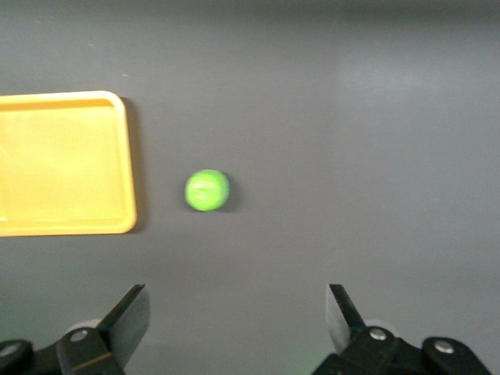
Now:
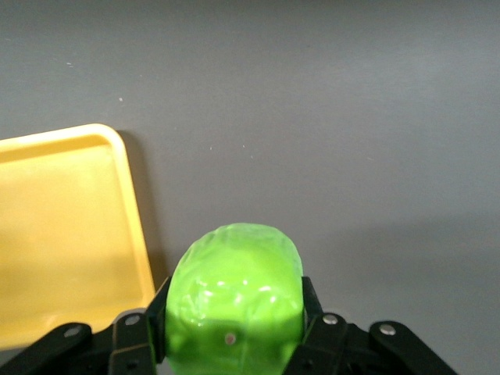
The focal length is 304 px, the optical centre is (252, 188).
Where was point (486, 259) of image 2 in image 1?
[366, 224]
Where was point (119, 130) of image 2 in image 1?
[122, 97]
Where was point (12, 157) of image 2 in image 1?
[45, 106]
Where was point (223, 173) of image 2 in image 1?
[191, 137]
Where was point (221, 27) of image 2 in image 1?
[201, 33]
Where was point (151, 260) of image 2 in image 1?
[135, 191]
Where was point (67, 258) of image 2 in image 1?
[76, 183]
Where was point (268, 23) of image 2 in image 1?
[234, 35]
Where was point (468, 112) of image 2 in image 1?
[368, 118]
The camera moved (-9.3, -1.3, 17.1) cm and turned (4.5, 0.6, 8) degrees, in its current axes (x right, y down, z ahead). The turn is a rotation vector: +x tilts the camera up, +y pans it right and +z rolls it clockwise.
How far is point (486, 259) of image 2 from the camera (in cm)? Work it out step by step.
In image 1: (366, 224)
Lens distortion: small
Corrected for the turn = (366, 224) rotated by (-4.5, -0.6, -8) degrees = (369, 232)
Parallax in x = 369 - 486 = -117 px
Pixels from centre = 369 - 252 = 117 px
Depth = (focal length * move right - pixels from centre * move ahead) / parallax = (304 * (-9.3) - 117 * 17.1) / (-117) = (-2827.2 - 2000.7) / (-117) = -4827.9 / (-117) = 41.3 cm
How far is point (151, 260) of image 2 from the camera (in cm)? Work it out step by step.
In image 1: (135, 191)
Lens distortion: small
Corrected for the turn = (135, 191) rotated by (-4.5, -0.6, -8) degrees = (134, 232)
Parallax in y = 232 - 260 = -28 px
Pixels from centre = 232 - 188 = 44 px
Depth = (focal length * move down - pixels from centre * move ahead) / parallax = (304 * (-1.3) - 44 * 17.1) / (-28) = (-395.2 - 752.4) / (-28) = -1147.6 / (-28) = 41.0 cm
